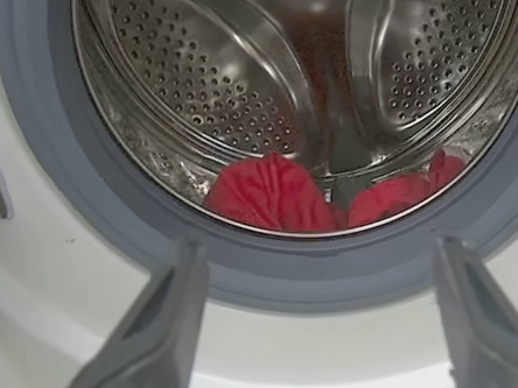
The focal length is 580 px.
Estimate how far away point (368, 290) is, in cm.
39.8
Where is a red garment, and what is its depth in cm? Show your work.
Pixel: (261, 195)
Endpoints: (215, 181), (326, 201)
Size in the image = sqrt((326 - 215)^2 + (201 - 181)^2) = 113 px
True size: about 10.9 cm
Depth = focal length * true size / size in the image = 580 * 10.9 / 113 = 55.9 cm
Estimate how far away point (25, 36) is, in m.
0.303
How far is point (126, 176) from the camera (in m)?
0.397
